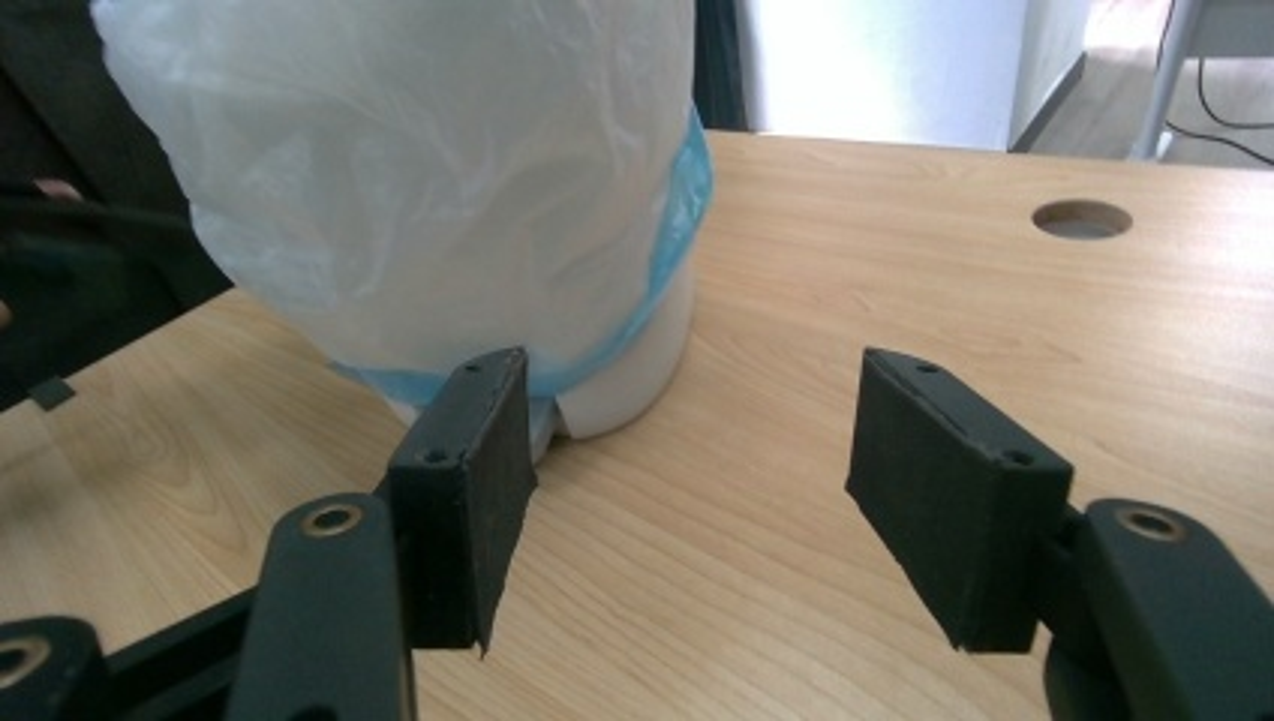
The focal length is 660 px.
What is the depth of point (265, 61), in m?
0.174
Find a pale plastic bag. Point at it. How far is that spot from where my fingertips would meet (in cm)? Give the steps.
Where the fingertips would meet: at (687, 398), depth ≈ 11.2 cm
Pale plastic bag: at (440, 151), depth ≈ 19.0 cm
Ahead = object depth - fingertip depth = 19.0 - 11.2 = 7.8 cm
Right of the fingertips ≈ -6.6 cm
Down from the fingertips ≈ -6.7 cm
Distance = sqrt(ahead^2 + right^2 + down^2) = sqrt(7.8^2 + (-6.6)^2 + (-6.7)^2) = 12.2 cm
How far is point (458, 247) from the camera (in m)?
0.214
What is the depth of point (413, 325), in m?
0.244
